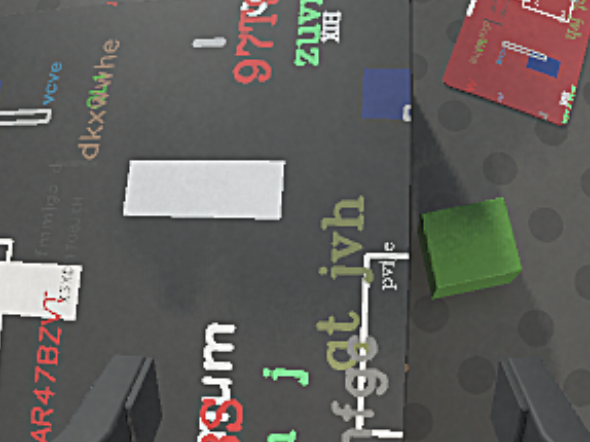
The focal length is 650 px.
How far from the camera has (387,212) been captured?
178 mm

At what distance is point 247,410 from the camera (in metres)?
0.17

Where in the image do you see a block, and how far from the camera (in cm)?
(467,247), 21.2 cm

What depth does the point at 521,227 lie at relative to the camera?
23.5 cm

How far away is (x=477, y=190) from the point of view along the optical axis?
24.1 centimetres

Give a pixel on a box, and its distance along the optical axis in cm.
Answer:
[171,247], 18.4 cm

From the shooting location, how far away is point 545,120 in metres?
0.24

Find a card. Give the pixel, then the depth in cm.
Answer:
[527,31], 25.7 cm

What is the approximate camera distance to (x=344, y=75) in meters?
0.19

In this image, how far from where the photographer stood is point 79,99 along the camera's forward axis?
0.20 m

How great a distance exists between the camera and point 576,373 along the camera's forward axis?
8.53 inches
